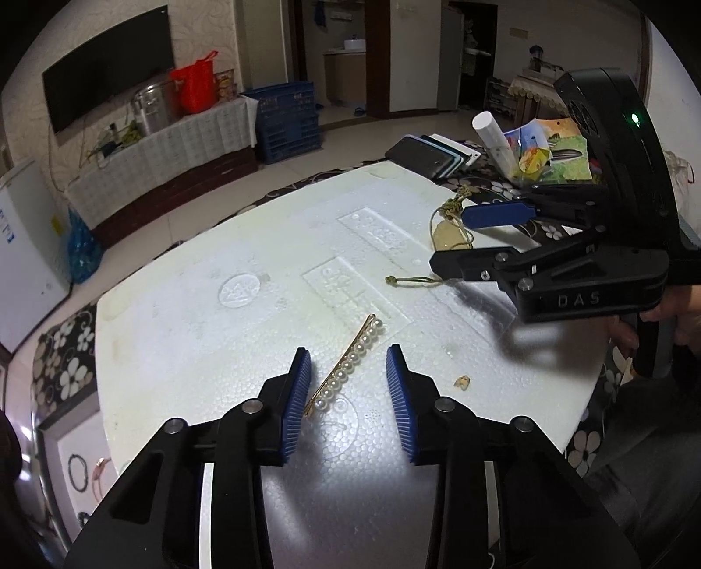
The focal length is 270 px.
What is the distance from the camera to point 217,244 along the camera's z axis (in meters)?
0.19

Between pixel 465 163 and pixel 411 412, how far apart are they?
0.51 m

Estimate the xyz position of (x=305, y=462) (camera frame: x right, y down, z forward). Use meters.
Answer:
(-0.019, 0.073, 0.096)

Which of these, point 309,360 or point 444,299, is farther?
point 444,299

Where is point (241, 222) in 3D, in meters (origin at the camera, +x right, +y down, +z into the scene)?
(-0.092, -0.057, 0.209)

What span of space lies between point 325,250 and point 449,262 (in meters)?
0.08

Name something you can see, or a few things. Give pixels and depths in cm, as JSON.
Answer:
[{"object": "white foam board", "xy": [219, 328], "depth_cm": 14.1}, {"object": "small crumb", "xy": [462, 382], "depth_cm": 11.7}, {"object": "pendant", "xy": [447, 232], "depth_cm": 18.1}]

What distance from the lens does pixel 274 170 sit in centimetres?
148.7

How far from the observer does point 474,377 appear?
0.12 meters

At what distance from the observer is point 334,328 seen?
0.14 metres

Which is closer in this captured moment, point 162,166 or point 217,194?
point 162,166

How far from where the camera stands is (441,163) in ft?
1.43

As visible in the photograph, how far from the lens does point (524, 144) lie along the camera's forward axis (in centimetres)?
42.5

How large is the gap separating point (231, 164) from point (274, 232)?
1.48 metres

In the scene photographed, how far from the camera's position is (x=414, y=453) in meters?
0.06

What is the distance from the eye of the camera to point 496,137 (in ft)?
1.22

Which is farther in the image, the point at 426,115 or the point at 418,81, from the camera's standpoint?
the point at 426,115

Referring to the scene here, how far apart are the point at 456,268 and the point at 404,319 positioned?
41mm
